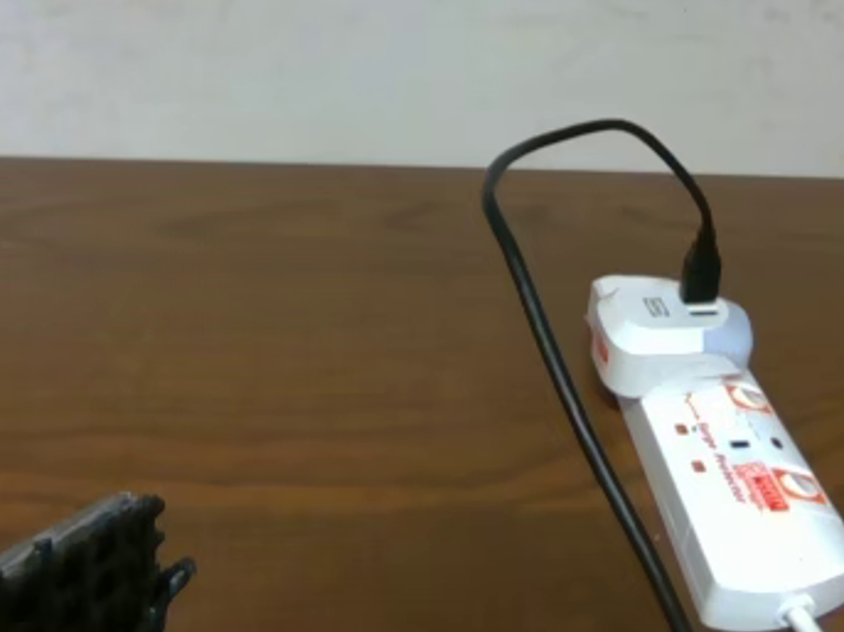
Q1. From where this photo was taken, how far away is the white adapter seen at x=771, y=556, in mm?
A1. 281 millimetres

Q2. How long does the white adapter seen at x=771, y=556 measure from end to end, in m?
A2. 0.158 metres

